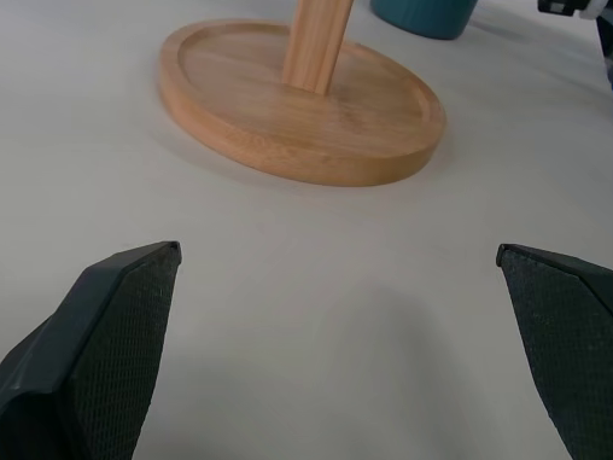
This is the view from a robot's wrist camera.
please estimate depth for the spot at pixel (269,379)
Reply in plain English.
Roughly 11.1 centimetres from the viewpoint.

How far is the spot at pixel (573,273) away from the spot at pixel (112,390)? Reply in plain English.
Just about 7.5 centimetres.

Camera-to-spot at pixel (339,132) range? Reply in plain English.
Close to 18.8 centimetres.

Can you estimate how far the spot at pixel (205,162) is from the spot at pixel (114,384)? Reply in plain English.
approx 11.4 centimetres

Which one is deeper in the image, the spot at pixel (573,273) or the spot at pixel (205,162)? Reply in plain English.
The spot at pixel (205,162) is deeper.

What distance is there between the spot at pixel (339,132) and the spot at pixel (269,379)? Reply in plain English.
~10.8 centimetres

Where along the depth axis is the spot at pixel (112,390), counting from the camera? Reply in plain English.
Estimated at 6.9 centimetres.

What's the distance to the spot at pixel (114,384) from the camera position? Reply in plain English.
That's 6.9 centimetres.

